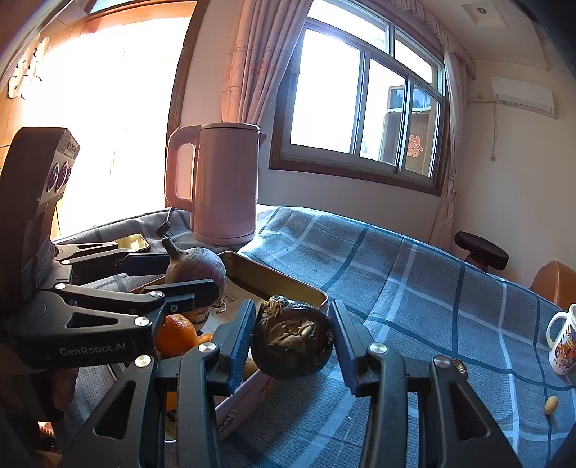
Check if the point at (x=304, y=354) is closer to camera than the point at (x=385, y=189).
Yes
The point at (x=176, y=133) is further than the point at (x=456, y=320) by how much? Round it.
Approx. 3 inches
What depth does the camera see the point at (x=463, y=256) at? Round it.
Approx. 65 inches
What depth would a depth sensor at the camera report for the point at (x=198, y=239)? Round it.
Approx. 16 inches
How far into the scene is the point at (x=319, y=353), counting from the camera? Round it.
Approx. 4 inches
